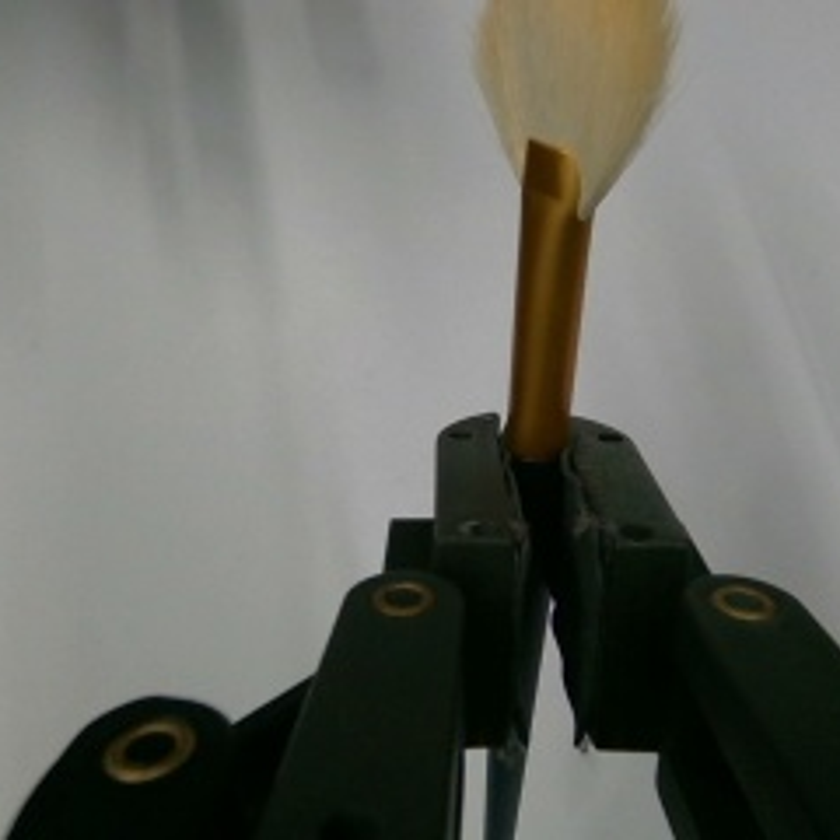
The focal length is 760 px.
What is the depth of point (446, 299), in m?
0.249
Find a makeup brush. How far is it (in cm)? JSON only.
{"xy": [561, 141], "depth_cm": 8.2}
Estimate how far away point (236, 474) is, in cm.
23.5
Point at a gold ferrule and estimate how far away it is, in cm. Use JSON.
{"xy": [551, 225], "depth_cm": 8.6}
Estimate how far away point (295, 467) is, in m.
0.234
